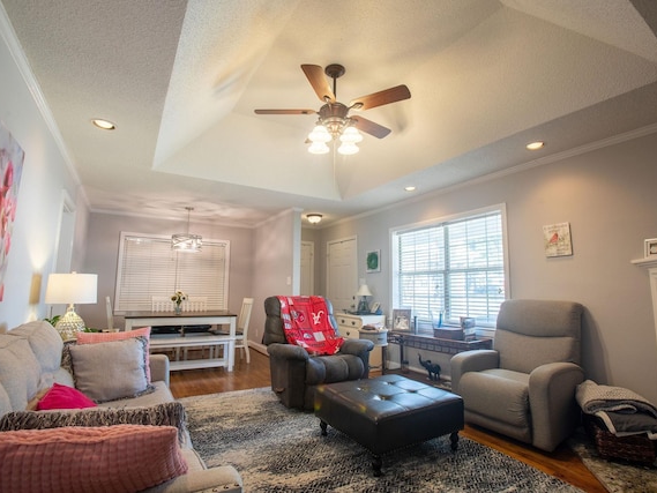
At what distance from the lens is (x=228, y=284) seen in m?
7.17

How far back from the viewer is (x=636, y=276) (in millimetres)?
2877

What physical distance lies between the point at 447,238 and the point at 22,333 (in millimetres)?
4178

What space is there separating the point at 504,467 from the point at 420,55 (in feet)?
10.3

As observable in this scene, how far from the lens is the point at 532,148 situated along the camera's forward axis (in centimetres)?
332

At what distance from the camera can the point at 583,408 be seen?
2.53 m

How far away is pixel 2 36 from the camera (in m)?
1.88

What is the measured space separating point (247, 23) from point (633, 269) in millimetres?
3467

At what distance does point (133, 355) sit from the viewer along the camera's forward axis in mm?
2494

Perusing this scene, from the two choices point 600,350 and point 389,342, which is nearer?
point 600,350

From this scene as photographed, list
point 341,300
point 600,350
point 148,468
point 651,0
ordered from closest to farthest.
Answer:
point 148,468, point 651,0, point 600,350, point 341,300

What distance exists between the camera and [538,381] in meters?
2.54

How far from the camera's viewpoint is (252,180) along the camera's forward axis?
4.56 metres

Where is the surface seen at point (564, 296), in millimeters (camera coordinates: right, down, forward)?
(2211, 466, 3330)

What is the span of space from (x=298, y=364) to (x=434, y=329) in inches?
67.0

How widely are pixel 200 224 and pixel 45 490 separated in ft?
21.3

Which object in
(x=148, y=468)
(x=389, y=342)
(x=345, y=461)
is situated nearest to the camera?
(x=148, y=468)

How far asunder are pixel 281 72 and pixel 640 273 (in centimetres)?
347

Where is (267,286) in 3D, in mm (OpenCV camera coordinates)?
(-1091, 727, 6565)

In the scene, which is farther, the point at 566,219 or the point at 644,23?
the point at 566,219

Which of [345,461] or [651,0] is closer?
[651,0]

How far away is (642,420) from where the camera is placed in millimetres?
2273

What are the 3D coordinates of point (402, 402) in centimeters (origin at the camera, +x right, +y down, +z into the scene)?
(50, 105, 243)
